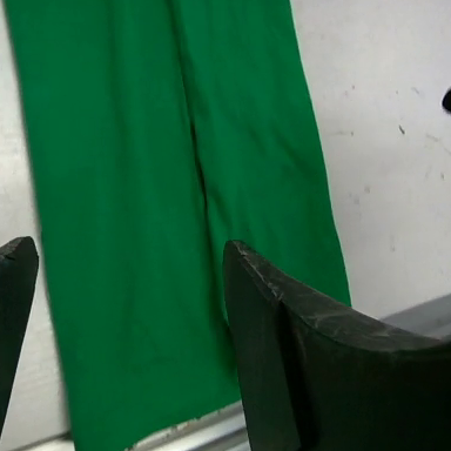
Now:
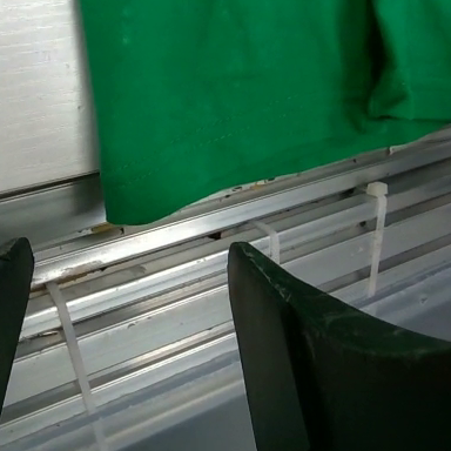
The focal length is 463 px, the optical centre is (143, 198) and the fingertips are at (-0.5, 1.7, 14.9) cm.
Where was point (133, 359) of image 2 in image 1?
out of view
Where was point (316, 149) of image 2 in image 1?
[213, 399]
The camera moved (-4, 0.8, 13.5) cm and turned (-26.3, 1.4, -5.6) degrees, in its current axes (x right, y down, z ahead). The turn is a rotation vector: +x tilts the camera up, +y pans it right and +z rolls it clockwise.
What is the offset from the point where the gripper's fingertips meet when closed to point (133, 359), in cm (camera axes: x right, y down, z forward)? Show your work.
In image 1: out of view, so can't triangulate
Estimated depth ≈ 20.4 cm
Right of the camera = (x - centre x) · depth / focal length = (133 - 143) · 20.4 / 463 = -0.4 cm
Down from the camera = (y - centre y) · depth / focal length = (359 - 198) · 20.4 / 463 = 7.1 cm
Offset = (right, down, depth) - fingertips = (-0.4, 7.1, 20.4) - (-0.5, 1.7, 14.9) = (0.1, 5.4, 5.5) cm
Between the fingers? no
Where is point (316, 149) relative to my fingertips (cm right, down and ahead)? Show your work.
In image 1: (213, 399)
Lens distortion: small
Corrected for the turn = (213, 399) rotated by (26.3, -1.4, 5.6) degrees = (188, 180)
Shift in x = 188 - 316 = -128 px
Pixels from centre = 188 - 143 = 45 px
Depth = (focal length · move right - pixels from centre · move ahead) / shift = (463 · (-4) - 45 · 13.5) / (-128) = (-1852 - 607.5) / (-128) = -2459.5 / (-128) = 19.2 cm
Right of the camera = (x - centre x) · depth / focal length = (316 - 143) · 19.2 / 463 = 7.2 cm
Down from the camera = (y - centre y) · depth / focal length = (149 - 198) · 19.2 / 463 = -2.0 cm
Offset = (right, down, depth) - fingertips = (7.2, -2.0, 19.2) - (-0.5, 1.7, 14.9) = (7.7, -3.7, 4.3) cm
Between the fingers? no
